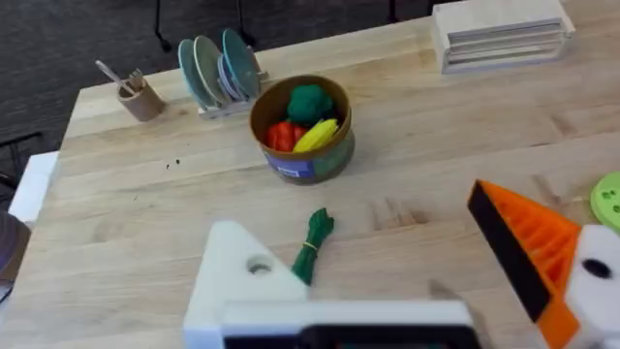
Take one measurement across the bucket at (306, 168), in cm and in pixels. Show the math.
True size ≈ 15.7 cm
Opposite edges: (293, 76), (311, 184)
Apparent size = √((311 − 293)² + (184 − 76)²) = 109 px
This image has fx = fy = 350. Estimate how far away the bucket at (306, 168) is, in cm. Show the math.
Distance from the camera = focal length × true size / apparent size = 350 × 15.7 / 109 = 50.4 cm
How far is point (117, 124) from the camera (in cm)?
67.6
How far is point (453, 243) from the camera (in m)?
0.449
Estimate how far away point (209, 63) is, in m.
0.578
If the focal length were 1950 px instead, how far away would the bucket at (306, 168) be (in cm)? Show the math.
Distance from the camera = focal length × true size / apparent size = 1950 × 15.7 / 109 = 280.9 cm
